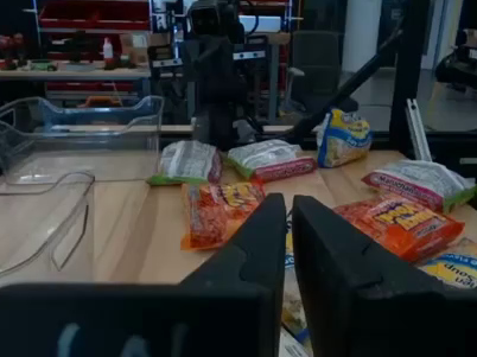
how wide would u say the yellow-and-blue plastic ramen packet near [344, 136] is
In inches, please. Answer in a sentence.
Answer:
The yellow-and-blue plastic ramen packet near [344, 136] is roughly 3.9 inches across.
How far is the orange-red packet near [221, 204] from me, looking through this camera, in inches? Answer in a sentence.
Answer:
The camera sees the orange-red packet near [221, 204] at a depth of 19.3 inches.
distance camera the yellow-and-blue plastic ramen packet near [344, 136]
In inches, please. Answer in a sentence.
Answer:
The photo places the yellow-and-blue plastic ramen packet near [344, 136] at a depth of 27.4 inches.
